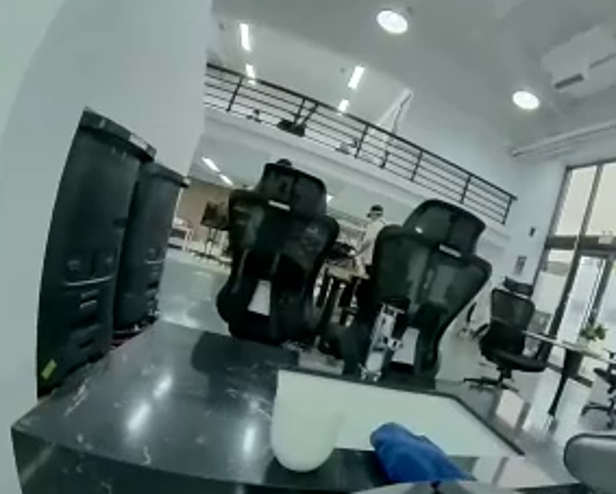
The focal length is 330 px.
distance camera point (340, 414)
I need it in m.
0.331 metres
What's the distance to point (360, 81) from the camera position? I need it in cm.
645.7 centimetres
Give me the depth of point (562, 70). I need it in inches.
169.6 inches
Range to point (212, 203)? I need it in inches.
259.8 inches
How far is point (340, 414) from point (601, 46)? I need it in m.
6.229 metres
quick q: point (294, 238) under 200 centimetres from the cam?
Yes
